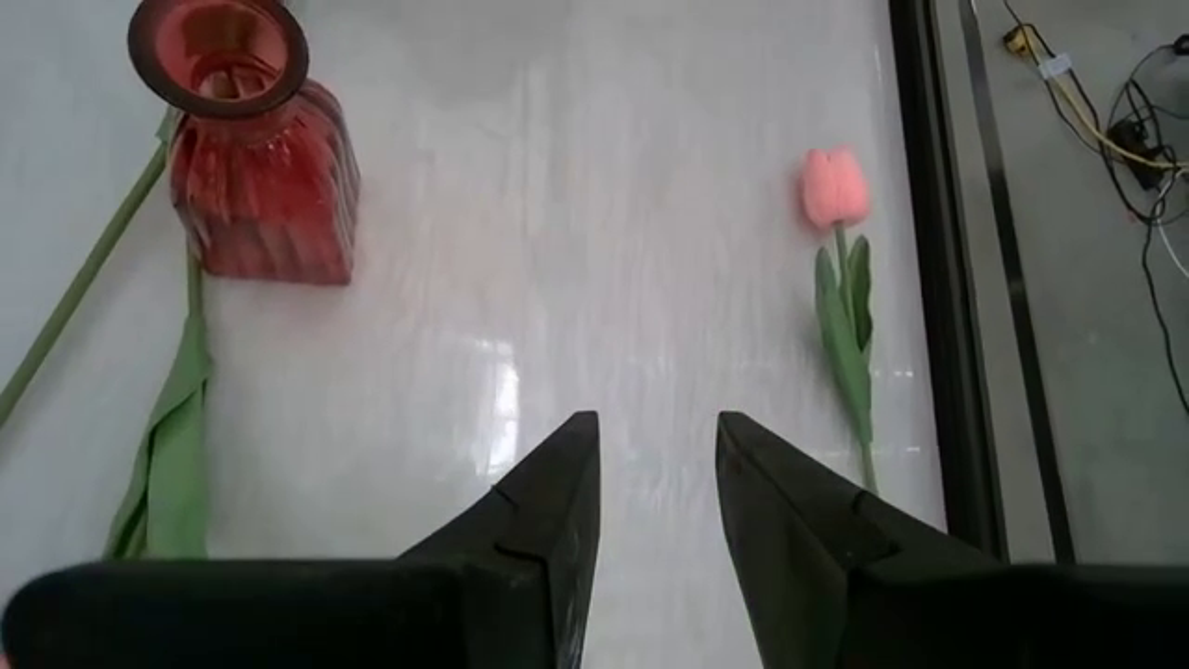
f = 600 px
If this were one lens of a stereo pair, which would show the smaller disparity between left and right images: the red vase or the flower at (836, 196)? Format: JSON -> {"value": "the flower"}
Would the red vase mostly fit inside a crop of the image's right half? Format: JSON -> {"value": "no"}
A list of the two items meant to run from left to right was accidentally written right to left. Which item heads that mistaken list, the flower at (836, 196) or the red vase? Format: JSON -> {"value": "the flower"}
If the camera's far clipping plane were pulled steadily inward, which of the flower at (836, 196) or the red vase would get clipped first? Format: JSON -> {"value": "the flower"}
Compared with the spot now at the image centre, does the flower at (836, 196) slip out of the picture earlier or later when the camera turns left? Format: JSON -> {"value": "earlier"}
